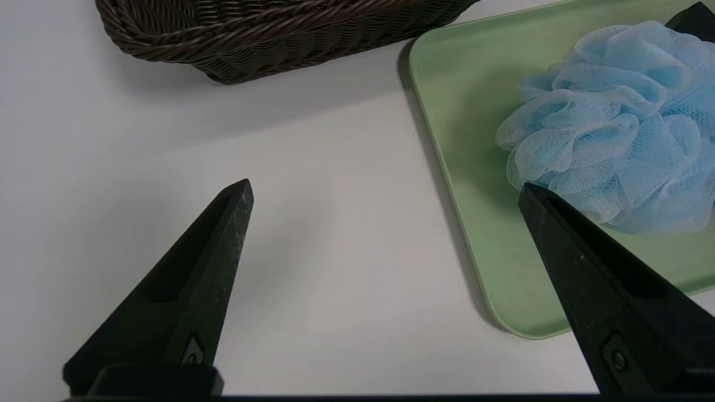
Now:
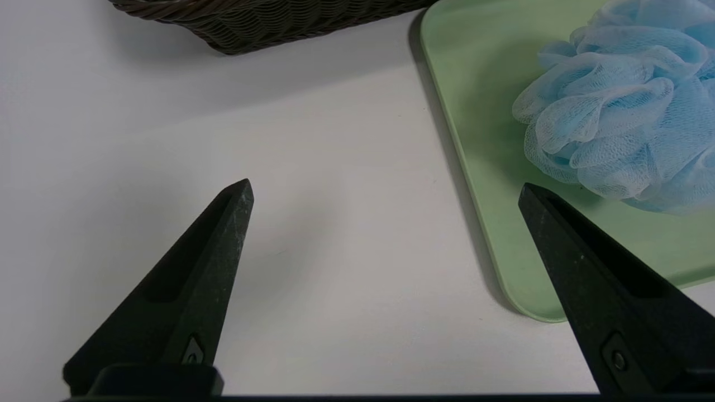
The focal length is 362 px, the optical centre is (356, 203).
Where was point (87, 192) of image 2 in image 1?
[91, 218]
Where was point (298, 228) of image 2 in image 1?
[294, 250]
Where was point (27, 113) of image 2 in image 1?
[34, 141]
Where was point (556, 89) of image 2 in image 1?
[534, 121]
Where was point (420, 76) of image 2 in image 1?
[409, 103]
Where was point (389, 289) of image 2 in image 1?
[381, 308]
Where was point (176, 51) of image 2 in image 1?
[176, 80]
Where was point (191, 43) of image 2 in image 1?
[191, 73]
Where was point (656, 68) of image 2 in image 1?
[622, 105]
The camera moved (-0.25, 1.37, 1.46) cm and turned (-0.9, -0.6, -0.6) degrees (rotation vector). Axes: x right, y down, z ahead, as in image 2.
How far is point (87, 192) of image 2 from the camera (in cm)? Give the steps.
Match in image 1: (91, 218)
Lens distortion: small
With the camera's turn undone = (91, 218) rotated by (0.9, 0.6, 0.6) degrees = (97, 209)
Parallax in y = 209 − 192 = 17 px
Pixels from centre = 209 − 203 = 6 px
Depth = (focal length × move down − pixels from centre × move ahead) ÷ parallax = (362 × 1.37 − 6 × 1.46) ÷ 17 = (495.94 − 8.76) ÷ 17 = 487.18 ÷ 17 = 28.7 cm
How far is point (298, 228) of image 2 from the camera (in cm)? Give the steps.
Match in image 1: (294, 250)
Lens distortion: small
With the camera's turn undone = (294, 250) rotated by (0.9, 0.6, 0.6) degrees = (298, 244)
Parallax in y = 244 − 228 = 16 px
Pixels from centre = 244 − 203 = 41 px
Depth = (focal length × move down − pixels from centre × move ahead) ÷ parallax = (362 × 1.37 − 41 × 1.46) ÷ 16 = (495.94 − 59.86) ÷ 16 = 436.08 ÷ 16 = 27.3 cm
